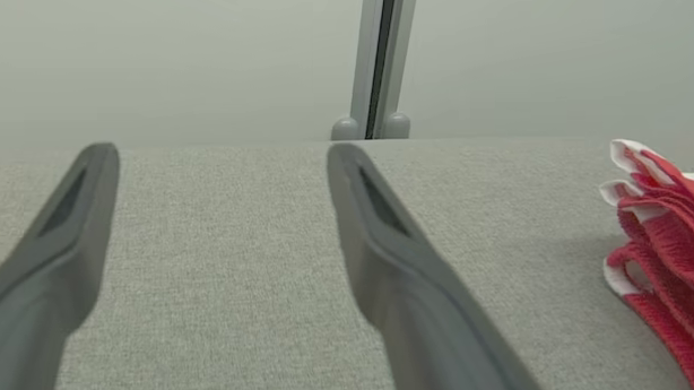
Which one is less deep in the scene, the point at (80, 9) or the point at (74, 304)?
The point at (74, 304) is closest.
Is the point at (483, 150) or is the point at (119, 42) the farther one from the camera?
The point at (119, 42) is farther.
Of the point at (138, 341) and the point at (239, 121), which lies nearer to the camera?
I'd say the point at (138, 341).
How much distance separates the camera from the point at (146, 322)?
Roughly 272 mm from the viewpoint.
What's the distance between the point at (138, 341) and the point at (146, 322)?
They're about 12 mm apart.
